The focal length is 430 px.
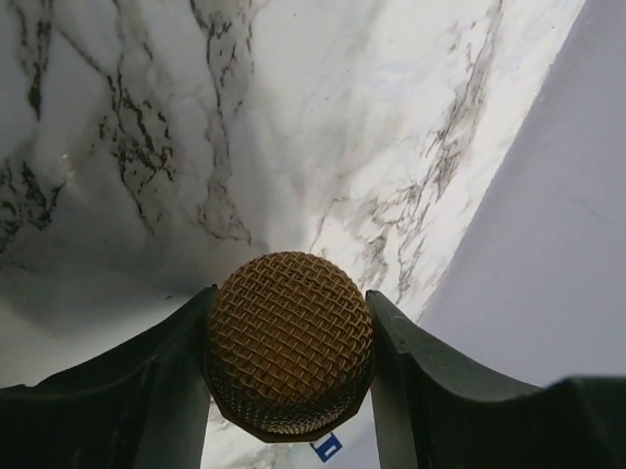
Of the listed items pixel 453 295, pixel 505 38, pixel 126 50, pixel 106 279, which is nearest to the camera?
pixel 126 50

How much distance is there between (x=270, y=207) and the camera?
142 mm

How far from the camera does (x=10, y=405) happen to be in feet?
0.11

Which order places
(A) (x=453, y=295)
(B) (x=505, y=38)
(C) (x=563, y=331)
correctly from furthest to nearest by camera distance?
(A) (x=453, y=295) → (C) (x=563, y=331) → (B) (x=505, y=38)

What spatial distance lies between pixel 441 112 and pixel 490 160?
4.45 inches

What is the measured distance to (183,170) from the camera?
0.10m

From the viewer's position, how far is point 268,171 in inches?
5.05

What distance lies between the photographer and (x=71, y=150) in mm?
82

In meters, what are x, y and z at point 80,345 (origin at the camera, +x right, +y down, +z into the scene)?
(-0.068, 0.032, 0.122)

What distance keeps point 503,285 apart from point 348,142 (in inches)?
11.98

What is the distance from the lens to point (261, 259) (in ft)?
0.40

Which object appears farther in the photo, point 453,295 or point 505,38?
point 453,295

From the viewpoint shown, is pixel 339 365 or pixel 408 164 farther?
pixel 408 164

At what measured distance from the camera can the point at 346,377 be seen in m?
0.07

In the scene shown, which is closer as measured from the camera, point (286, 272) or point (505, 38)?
point (286, 272)

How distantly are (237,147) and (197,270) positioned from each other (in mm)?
46

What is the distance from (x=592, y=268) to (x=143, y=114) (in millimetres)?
323

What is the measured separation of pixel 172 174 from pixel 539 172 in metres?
0.27

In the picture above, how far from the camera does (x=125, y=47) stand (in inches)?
3.01

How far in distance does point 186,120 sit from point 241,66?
17 mm

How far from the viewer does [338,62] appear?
117mm

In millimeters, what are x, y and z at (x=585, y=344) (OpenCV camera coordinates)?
(226, 91, 348)

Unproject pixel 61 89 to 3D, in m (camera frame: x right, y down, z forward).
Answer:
(-0.044, -0.025, 0.074)
